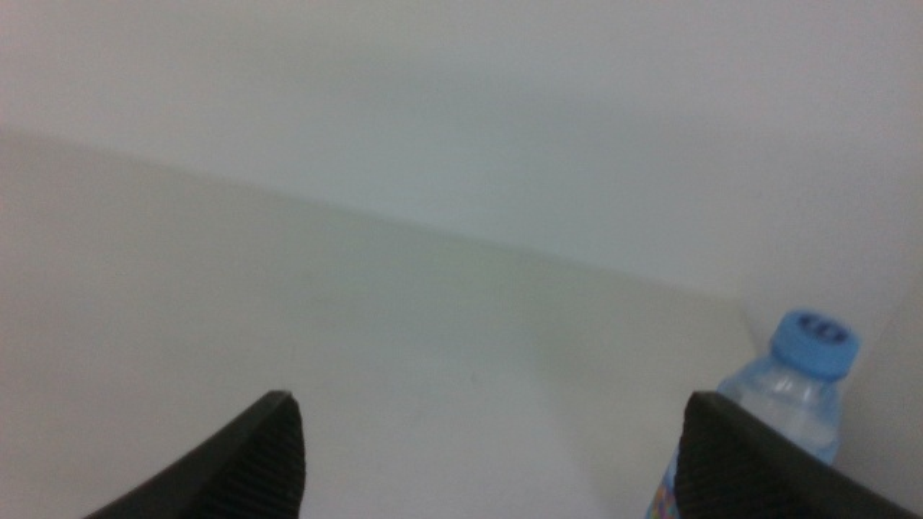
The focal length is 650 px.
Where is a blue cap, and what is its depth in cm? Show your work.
Pixel: (815, 345)
Opposite edges: (802, 371), (829, 317)
Apparent size = sqrt((829 - 802)^2 + (371 - 317)^2) = 60 px
Real size: about 2.5 cm
Depth = focal length * real size / apparent size = 650 * 2.5 / 60 = 27.1 cm
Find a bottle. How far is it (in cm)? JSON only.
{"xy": [783, 387], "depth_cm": 26.4}
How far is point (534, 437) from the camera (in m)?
0.412
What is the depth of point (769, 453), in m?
0.091
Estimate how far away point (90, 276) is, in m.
0.465
